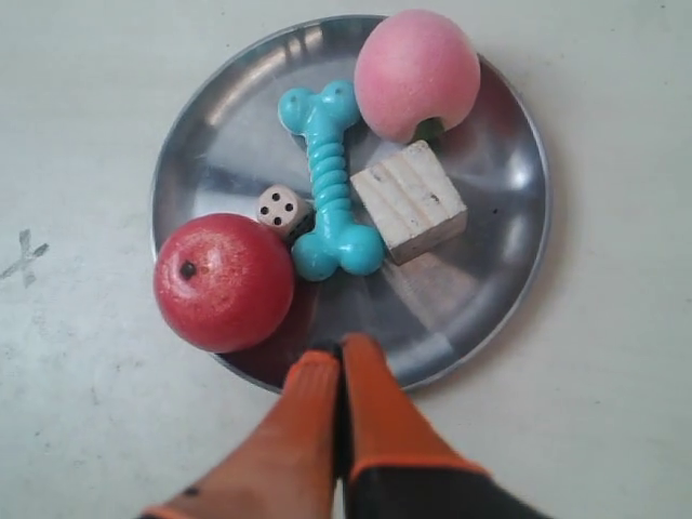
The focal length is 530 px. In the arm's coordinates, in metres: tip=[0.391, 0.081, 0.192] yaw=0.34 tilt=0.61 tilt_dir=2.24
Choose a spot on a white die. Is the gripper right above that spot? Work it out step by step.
White die: pixel (281, 205)
Spot straight below the gripper: (411, 363)
Error right in the image: about -0.078 m
Error up in the image: about 0.094 m
Image right, in the arm's axes = (cos(yaw), sin(yaw)) = (cos(0.34), sin(0.34)) = (0.943, 0.333)
Image up, in the arm's axes = (-sin(yaw), cos(yaw)) = (-0.333, 0.943)
Move = error right * image right + error up * image up = -0.078 * (0.943, 0.333) + 0.094 * (-0.333, 0.943) = (-0.105, 0.063) m
Target = tip + move = (0.391, 0.081) + (-0.105, 0.063) = (0.286, 0.144) m
Length of the move = sqrt((-0.105)^2 + 0.063^2) = 0.122 m
Lined up (within 0.02 m)? 0.122 >= 0.02, so no
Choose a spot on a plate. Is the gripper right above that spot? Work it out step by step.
Plate: pixel (226, 140)
Spot straight below the gripper: (411, 363)
Error right in the image: about -0.133 m
Error up in the image: about 0.155 m
Image right, in the arm's axes = (cos(yaw), sin(yaw)) = (cos(0.34), sin(0.34)) = (0.943, 0.333)
Image up, in the arm's axes = (-sin(yaw), cos(yaw)) = (-0.333, 0.943)
Move = error right * image right + error up * image up = -0.133 * (0.943, 0.333) + 0.155 * (-0.333, 0.943) = (-0.177, 0.102) m
Target = tip + move = (0.391, 0.081) + (-0.177, 0.102) = (0.214, 0.183) m
Length of the move = sqrt((-0.177)^2 + 0.102^2) = 0.204 m
Lined up (within 0.02 m)? 0.204 >= 0.02, so no
